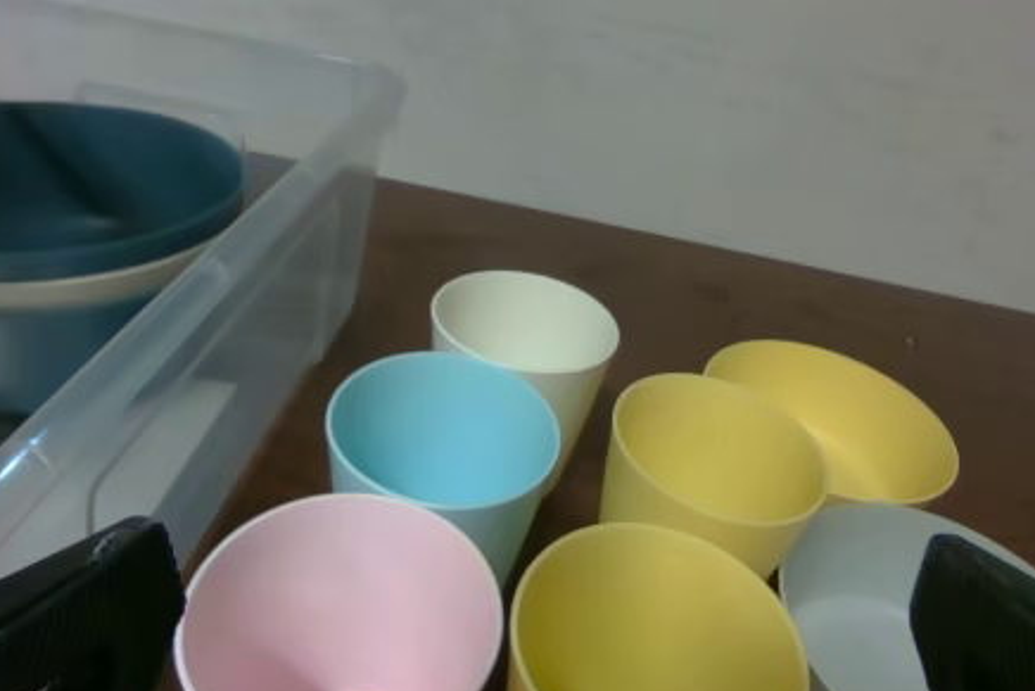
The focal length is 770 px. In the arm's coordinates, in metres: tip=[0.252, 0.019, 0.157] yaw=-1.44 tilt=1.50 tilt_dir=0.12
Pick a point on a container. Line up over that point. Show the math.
Container: at (127, 400)
Where the gripper would land: below the picture
Gap right in the picture ≈ -0.089 m
Gap up in the picture ≈ 0.075 m
Picture right, in the arm's axes = (cos(yaw), sin(yaw)) = (cos(-1.44), sin(-1.44)) = (0.130, -0.991)
Picture up, in the arm's axes = (-sin(yaw), cos(yaw)) = (0.991, 0.130)
Move = gap right × picture right + gap up × picture up = -0.089 × (0.130, -0.991) + 0.075 × (0.991, 0.130) = (0.063, 0.098) m
New position = tip + move = (0.252, 0.019) + (0.063, 0.098) = (0.315, 0.117) m
Length of the move = √(0.063² + 0.098²) = 0.117 m
Lined up before moving (within 0.02 m)? 0.117 ≥ 0.02, so no
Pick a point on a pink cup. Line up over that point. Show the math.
Pink cup: at (338, 637)
Where the gripper would land: below the picture
Gap right in the picture ≈ -0.045 m
Gap up in the picture ≈ 0.093 m
Picture right, in the arm's axes = (cos(yaw), sin(yaw)) = (cos(-1.44), sin(-1.44)) = (0.130, -0.991)
Picture up, in the arm's axes = (-sin(yaw), cos(yaw)) = (0.991, 0.130)
Move = gap right × picture right + gap up × picture up = -0.045 × (0.130, -0.991) + 0.093 × (0.991, 0.130) = (0.086, 0.057) m
New position = tip + move = (0.252, 0.019) + (0.086, 0.057) = (0.338, 0.076) m
Length of the move = √(0.086² + 0.057²) = 0.103 m
Lined up before moving (within 0.02 m)? 0.103 ≥ 0.02, so no
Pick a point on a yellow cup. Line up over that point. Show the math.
Yellow cup: at (713, 466)
Where the gripper would land: below the picture
Gap right in the picture ≈ 0.086 m
Gap up in the picture ≈ 0.176 m
Picture right, in the arm's axes = (cos(yaw), sin(yaw)) = (cos(-1.44), sin(-1.44)) = (0.130, -0.991)
Picture up, in the arm's axes = (-sin(yaw), cos(yaw)) = (0.991, 0.130)
Move = gap right × picture right + gap up × picture up = 0.086 × (0.130, -0.991) + 0.176 × (0.991, 0.130) = (0.186, -0.062) m
New position = tip + move = (0.252, 0.019) + (0.186, -0.062) = (0.438, -0.043) m
Length of the move = √(0.186² + (-0.062)²) = 0.196 m
Lined up before moving (within 0.02 m)? 0.196 ≥ 0.02, so no
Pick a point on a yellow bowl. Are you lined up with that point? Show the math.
Yellow bowl: at (886, 442)
Where the gripper would land: below the picture
Gap right in the picture ≈ 0.197 m
Gap up in the picture ≈ 0.244 m
Picture right, in the arm's axes = (cos(yaw), sin(yaw)) = (cos(-1.44), sin(-1.44)) = (0.130, -0.991)
Picture up, in the arm's axes = (-sin(yaw), cos(yaw)) = (0.991, 0.130)
Move = gap right × picture right + gap up × picture up = 0.197 × (0.130, -0.991) + 0.244 × (0.991, 0.130) = (0.267, -0.164) m
New position = tip + move = (0.252, 0.019) + (0.267, -0.164) = (0.519, -0.145) m
Length of the move = √(0.267² + (-0.164)²) = 0.313 m
Lined up (within 0.02 m)? 0.313 ≥ 0.02, so no
